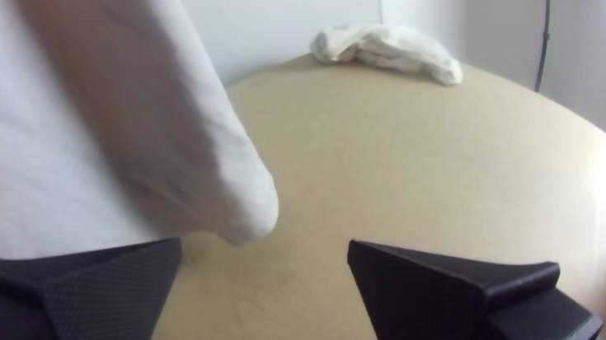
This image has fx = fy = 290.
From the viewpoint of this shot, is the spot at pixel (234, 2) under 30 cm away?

No

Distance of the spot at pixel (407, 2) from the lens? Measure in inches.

Roughly 35.7 in

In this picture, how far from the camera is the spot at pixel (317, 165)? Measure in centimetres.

Roughly 29.0 cm

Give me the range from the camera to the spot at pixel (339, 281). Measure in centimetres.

Roughly 19.0 cm

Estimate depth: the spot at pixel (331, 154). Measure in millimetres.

Roughly 300 mm

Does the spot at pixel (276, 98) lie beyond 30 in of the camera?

No

